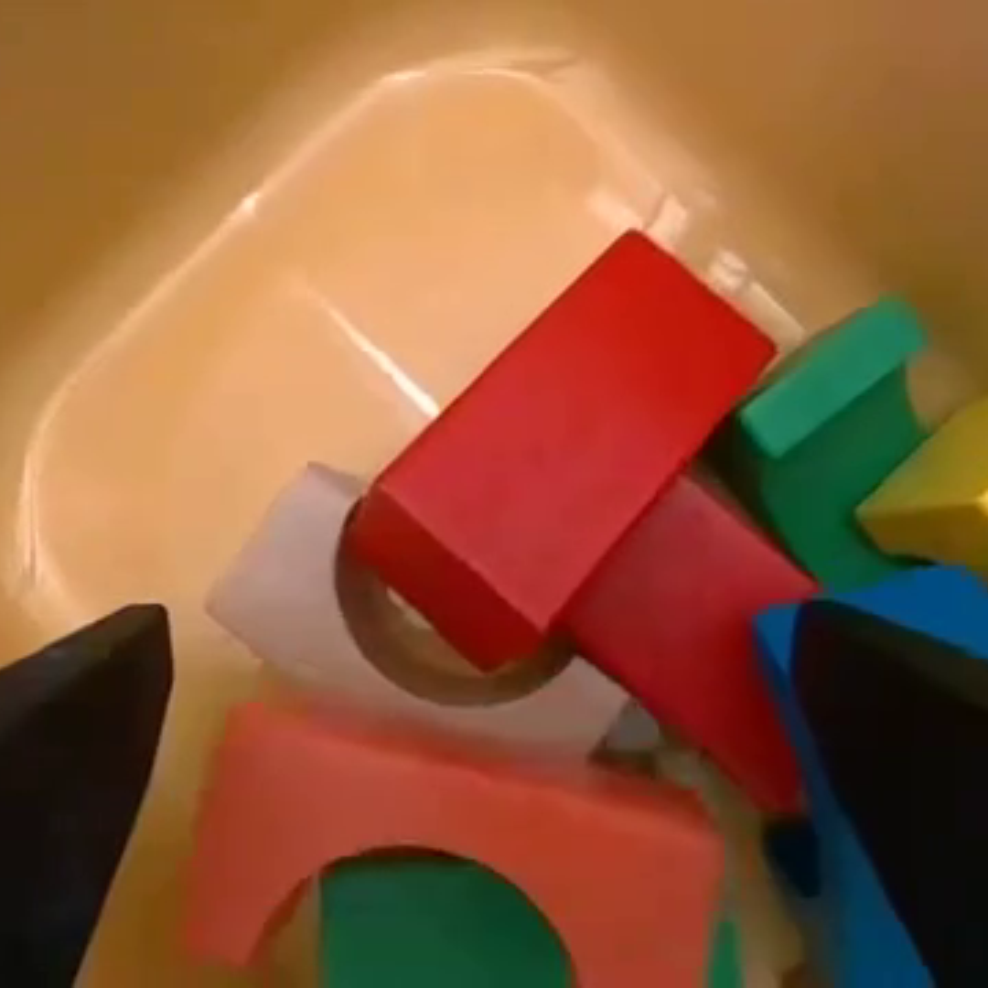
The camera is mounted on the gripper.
If we cropped this photo down to only its left half, would the red arch still be in it?
[1] yes [2] no
1
Would lifting the red arch straight up in the picture leave it on the left side of the image?
[1] no [2] yes
2
